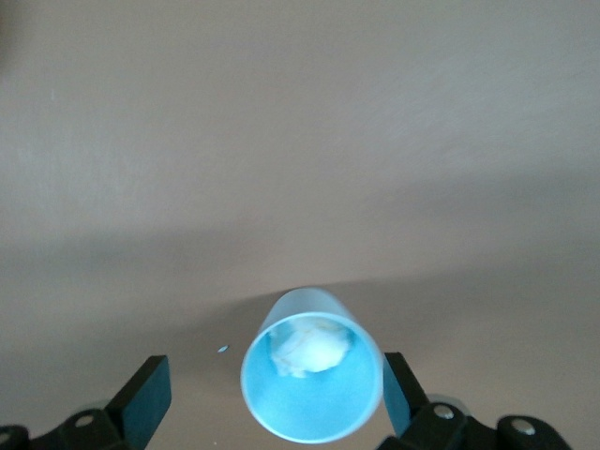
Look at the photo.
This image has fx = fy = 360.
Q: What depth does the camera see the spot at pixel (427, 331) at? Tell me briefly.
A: About 27.8 centimeters.
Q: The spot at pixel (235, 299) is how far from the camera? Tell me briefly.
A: 27.3 centimeters, roughly.
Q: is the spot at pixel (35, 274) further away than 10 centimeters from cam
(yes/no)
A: Yes
